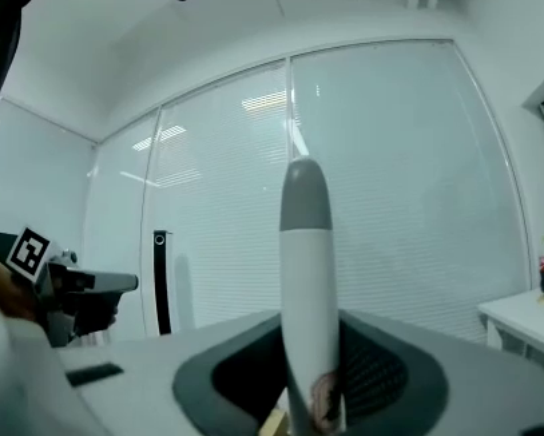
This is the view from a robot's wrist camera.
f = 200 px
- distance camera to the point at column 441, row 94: 72.9 cm
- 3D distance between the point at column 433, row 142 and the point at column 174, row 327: 180.8 cm
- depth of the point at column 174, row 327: 118.9 cm
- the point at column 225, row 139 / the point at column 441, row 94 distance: 128.3 cm
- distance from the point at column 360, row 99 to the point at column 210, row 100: 102.4 cm
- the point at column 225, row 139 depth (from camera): 121.5 cm
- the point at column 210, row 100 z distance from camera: 134.5 cm
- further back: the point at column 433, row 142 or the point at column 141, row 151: The point at column 141, row 151
